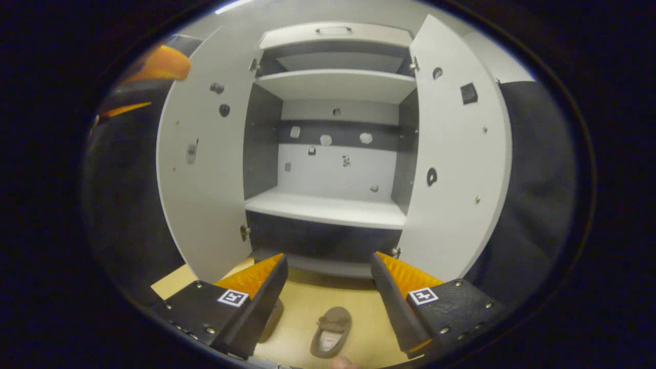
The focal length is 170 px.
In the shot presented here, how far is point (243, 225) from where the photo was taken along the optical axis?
1.459ft

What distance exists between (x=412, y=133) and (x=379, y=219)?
0.304 metres

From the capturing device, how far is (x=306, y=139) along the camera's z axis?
2.166 feet

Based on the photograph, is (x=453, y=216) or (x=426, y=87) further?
(x=426, y=87)

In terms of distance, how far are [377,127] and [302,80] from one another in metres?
0.359

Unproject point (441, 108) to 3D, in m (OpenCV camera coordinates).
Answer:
(0.218, -0.175, 0.226)

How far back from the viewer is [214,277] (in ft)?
0.953

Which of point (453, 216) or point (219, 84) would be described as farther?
point (219, 84)

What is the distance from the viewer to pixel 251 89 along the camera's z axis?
37.7 centimetres

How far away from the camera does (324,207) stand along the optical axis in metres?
0.516

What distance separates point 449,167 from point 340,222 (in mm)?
303

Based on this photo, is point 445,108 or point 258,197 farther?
point 258,197

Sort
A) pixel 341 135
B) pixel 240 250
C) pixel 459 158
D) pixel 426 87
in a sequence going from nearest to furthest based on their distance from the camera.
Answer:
pixel 459 158 → pixel 426 87 → pixel 240 250 → pixel 341 135

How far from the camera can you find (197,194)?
0.264 m

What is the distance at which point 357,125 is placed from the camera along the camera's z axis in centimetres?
61.7

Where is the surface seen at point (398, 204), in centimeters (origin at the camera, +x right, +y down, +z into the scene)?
(24.7, 6.3, 54.0)

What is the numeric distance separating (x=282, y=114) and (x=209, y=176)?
19.06 inches

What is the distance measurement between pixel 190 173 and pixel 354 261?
541 millimetres

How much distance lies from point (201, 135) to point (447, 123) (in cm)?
47.6

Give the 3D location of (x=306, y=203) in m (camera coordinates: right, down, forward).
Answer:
(-0.074, 0.056, 0.538)

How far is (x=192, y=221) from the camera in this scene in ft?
0.822

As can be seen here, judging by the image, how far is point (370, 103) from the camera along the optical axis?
0.582m

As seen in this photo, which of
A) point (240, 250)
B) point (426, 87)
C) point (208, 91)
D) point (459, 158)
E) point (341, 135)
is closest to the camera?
point (459, 158)
